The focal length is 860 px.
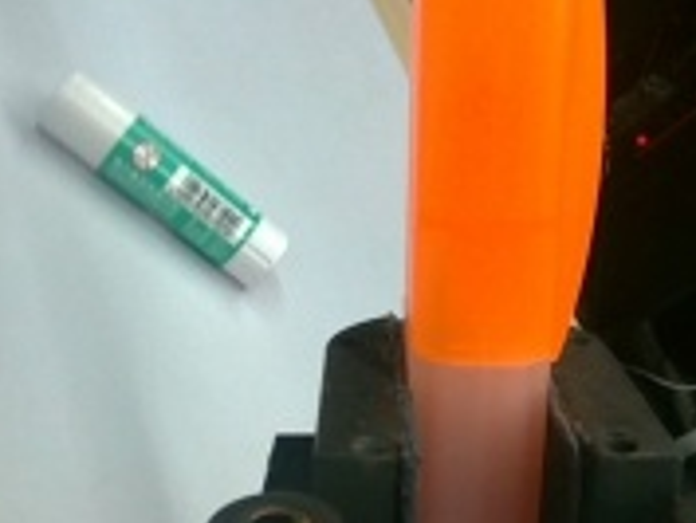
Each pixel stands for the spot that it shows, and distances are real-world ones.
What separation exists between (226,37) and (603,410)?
0.38 meters

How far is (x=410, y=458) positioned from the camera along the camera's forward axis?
0.255 feet

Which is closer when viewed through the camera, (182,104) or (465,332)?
(465,332)

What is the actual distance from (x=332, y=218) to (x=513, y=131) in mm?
320

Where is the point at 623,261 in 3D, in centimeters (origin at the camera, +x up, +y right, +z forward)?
(-0.2, 54.3, 167.0)

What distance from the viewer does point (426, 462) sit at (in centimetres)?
8.3

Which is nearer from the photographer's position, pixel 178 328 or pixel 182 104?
pixel 178 328

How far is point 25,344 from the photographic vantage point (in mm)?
255

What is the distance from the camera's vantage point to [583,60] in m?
0.08

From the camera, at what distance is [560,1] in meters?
0.08

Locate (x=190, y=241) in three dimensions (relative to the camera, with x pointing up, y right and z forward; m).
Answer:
(0.007, -0.057, 0.316)

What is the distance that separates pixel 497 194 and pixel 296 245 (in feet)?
0.96

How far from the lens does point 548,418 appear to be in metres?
0.08

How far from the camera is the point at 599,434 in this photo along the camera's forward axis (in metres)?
0.07

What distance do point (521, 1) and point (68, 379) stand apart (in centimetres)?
21.3

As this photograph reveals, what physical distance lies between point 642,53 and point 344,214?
1535 millimetres

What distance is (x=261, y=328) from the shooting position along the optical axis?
0.32m

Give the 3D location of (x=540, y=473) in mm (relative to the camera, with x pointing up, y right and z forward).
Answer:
(-21, 19, 83)

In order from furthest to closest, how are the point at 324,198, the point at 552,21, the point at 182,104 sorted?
the point at 324,198
the point at 182,104
the point at 552,21

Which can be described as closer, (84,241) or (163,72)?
(84,241)

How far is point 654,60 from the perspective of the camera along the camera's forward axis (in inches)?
70.12

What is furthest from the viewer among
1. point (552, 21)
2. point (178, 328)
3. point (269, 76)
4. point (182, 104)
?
point (269, 76)
